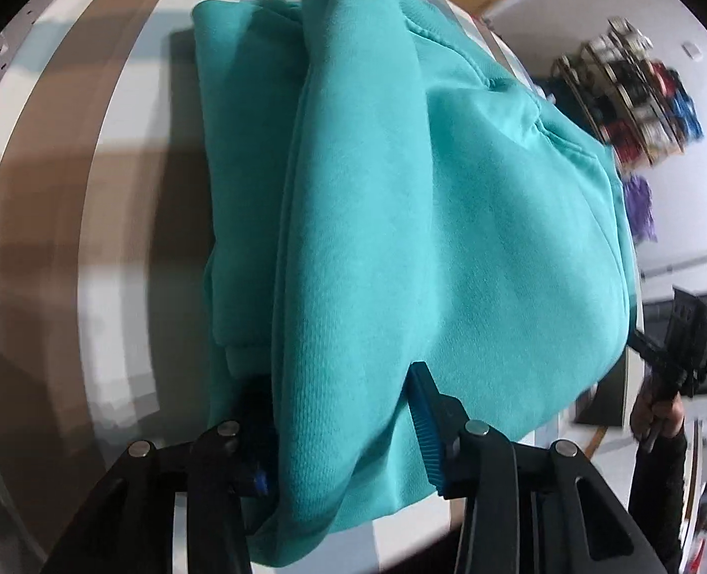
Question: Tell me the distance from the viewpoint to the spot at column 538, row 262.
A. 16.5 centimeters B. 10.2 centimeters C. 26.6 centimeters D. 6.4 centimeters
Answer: A

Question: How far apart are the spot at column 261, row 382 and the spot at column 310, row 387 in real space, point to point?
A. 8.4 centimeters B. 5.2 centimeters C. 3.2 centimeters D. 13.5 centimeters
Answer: C

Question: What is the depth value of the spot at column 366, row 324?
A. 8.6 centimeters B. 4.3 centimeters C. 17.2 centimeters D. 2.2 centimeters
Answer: A

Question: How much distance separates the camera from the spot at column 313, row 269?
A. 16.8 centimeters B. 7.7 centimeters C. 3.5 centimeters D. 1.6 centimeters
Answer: B

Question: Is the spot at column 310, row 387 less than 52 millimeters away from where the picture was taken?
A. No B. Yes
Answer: A

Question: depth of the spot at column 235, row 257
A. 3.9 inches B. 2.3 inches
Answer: A

